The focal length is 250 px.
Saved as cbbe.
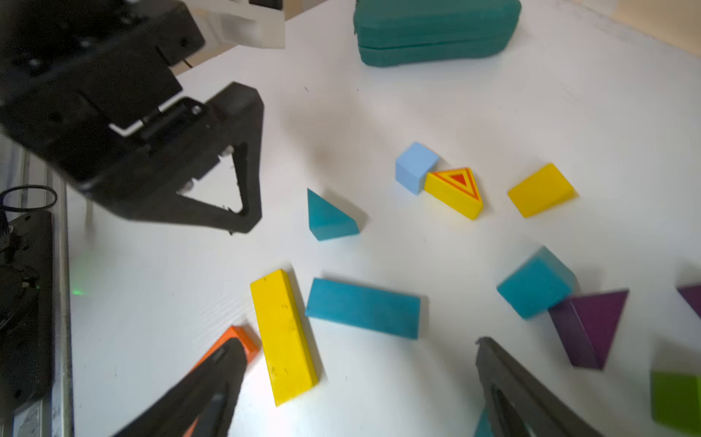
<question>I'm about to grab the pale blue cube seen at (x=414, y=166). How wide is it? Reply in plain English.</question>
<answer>The estimated width of the pale blue cube seen at (x=414, y=166) is 1.2 inches.</answer>
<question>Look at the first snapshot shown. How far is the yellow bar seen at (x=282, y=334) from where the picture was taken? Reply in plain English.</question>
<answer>Looking through the camera, the yellow bar seen at (x=282, y=334) is about 7.7 inches away.</answer>
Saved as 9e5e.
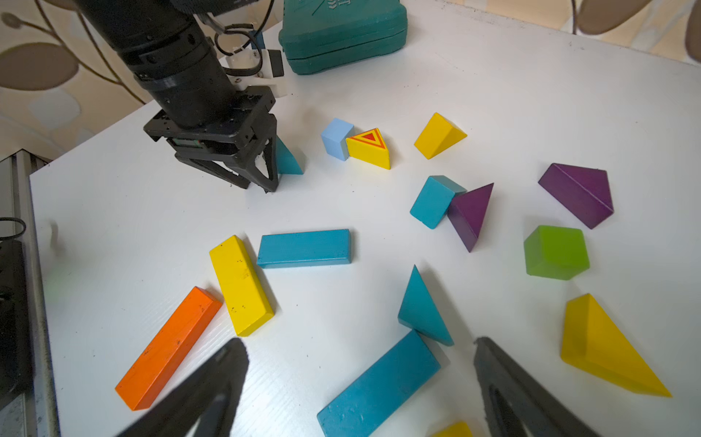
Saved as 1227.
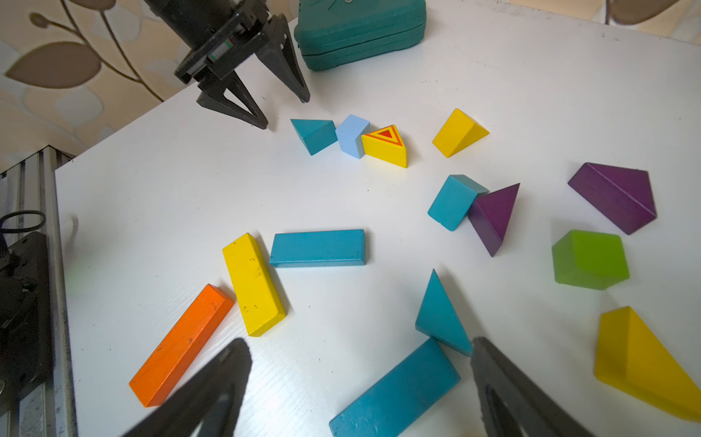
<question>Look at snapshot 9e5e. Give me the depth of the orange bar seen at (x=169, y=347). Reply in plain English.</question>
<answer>The camera is separated from the orange bar seen at (x=169, y=347) by 8.4 inches.</answer>
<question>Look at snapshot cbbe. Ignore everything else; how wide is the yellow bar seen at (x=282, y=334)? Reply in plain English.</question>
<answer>The breadth of the yellow bar seen at (x=282, y=334) is about 1.3 inches.</answer>
